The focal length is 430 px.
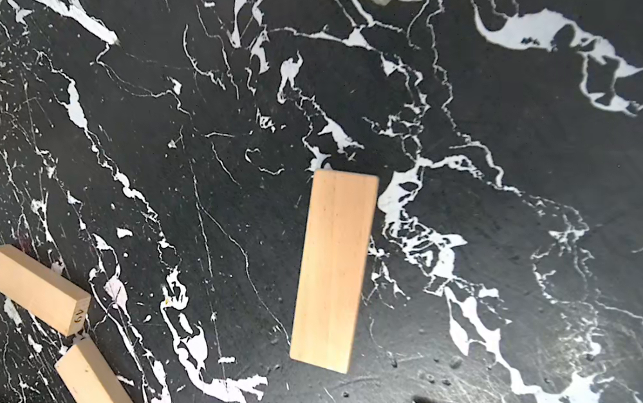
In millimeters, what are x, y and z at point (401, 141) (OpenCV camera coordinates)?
(35, -26, 218)

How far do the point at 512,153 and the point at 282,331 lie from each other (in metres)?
0.135

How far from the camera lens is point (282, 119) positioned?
0.227m

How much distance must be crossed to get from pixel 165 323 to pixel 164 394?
0.138 feet

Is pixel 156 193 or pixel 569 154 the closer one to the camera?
pixel 569 154

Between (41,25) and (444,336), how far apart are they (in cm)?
28.7

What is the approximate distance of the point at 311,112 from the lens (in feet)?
0.735

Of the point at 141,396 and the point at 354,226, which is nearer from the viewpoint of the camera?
the point at 354,226

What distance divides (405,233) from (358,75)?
0.075 m

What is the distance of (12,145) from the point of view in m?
0.260

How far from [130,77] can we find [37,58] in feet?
0.239

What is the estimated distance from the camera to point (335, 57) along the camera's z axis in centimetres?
22.1

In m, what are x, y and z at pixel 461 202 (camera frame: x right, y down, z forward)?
(0.061, 0.001, 0.214)

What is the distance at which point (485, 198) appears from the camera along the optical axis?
21.2 centimetres

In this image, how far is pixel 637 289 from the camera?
205 mm

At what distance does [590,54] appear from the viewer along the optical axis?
0.668ft

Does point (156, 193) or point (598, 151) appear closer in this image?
point (598, 151)

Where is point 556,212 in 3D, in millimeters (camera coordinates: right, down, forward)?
(97, 5, 208)

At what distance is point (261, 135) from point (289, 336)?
102 millimetres

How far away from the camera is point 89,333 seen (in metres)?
0.255

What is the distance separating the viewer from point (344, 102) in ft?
0.725
